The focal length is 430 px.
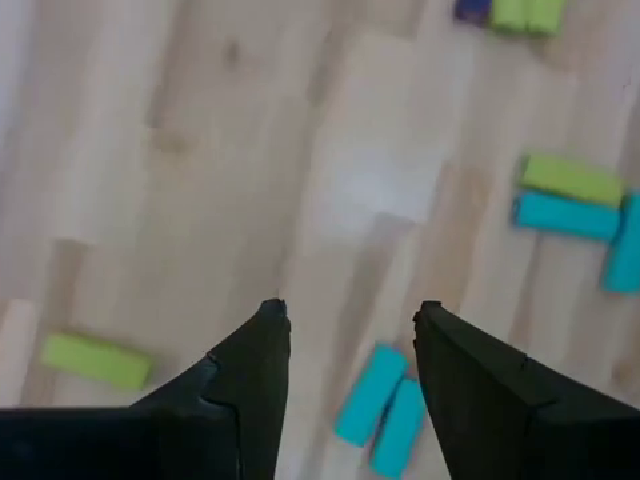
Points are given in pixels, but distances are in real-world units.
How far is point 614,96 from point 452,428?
0.354 meters

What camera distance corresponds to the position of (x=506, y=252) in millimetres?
334

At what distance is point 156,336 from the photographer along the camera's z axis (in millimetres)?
323

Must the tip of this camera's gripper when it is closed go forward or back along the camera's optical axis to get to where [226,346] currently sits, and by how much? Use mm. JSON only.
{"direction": "back", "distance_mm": 31}

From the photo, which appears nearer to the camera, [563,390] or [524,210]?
[563,390]

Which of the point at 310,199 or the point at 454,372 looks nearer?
the point at 454,372

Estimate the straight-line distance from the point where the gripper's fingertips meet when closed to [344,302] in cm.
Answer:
22.2

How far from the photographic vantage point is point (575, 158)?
334 mm

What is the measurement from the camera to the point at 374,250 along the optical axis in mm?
329

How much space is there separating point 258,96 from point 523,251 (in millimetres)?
234

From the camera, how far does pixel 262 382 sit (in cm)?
7.2

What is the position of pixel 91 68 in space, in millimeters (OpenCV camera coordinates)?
(-167, -125, 311)

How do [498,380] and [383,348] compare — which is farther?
[383,348]

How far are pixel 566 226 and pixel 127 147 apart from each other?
0.331m

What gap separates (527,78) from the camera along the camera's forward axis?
1.082 ft

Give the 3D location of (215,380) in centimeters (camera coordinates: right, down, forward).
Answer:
(-1.6, 2.1, 6.5)

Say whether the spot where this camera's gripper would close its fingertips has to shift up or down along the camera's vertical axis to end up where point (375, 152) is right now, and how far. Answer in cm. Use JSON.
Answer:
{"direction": "up", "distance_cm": 8.6}

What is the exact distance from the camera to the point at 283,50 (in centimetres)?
31.9

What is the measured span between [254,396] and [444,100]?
1.014 feet

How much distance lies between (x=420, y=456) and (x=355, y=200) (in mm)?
207

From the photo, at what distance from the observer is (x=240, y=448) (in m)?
0.061

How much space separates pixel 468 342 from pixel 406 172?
258 mm

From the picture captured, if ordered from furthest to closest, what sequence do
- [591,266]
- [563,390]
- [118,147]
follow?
[591,266] → [118,147] → [563,390]

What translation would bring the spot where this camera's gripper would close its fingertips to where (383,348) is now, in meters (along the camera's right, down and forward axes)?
(0.038, 0.060, 0.210)

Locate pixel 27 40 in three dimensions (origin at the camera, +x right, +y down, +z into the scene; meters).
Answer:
(-0.212, -0.144, 0.308)

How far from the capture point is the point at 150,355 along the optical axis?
323mm

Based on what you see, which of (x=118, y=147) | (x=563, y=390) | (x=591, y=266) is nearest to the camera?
(x=563, y=390)
